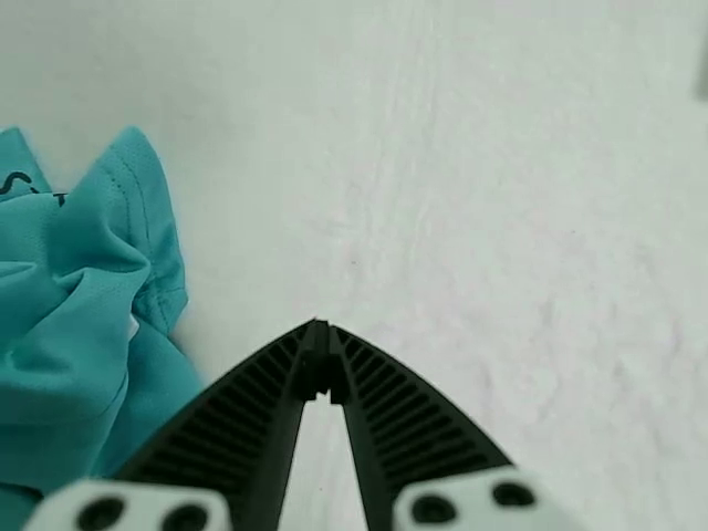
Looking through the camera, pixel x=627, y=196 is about 19.6 cm away.
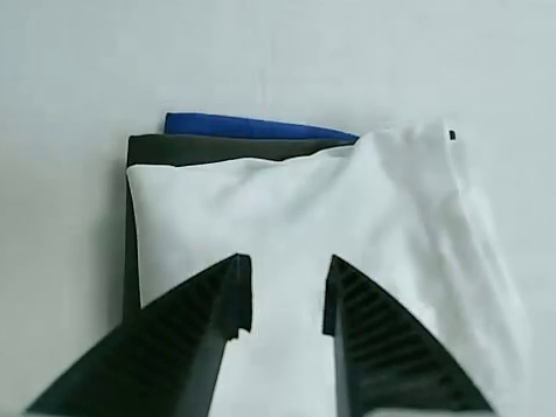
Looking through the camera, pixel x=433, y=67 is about 33.3 cm away.
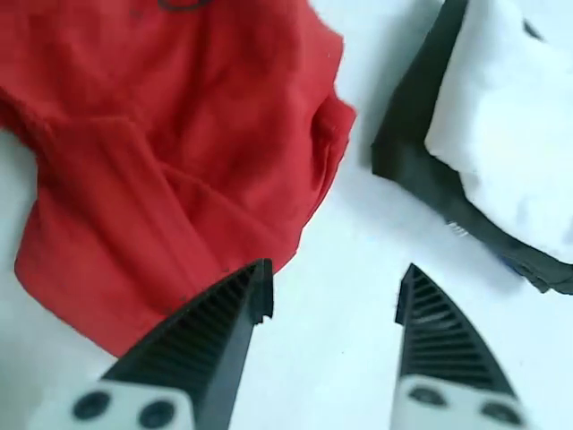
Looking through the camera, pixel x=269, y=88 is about 20.3 cm away.
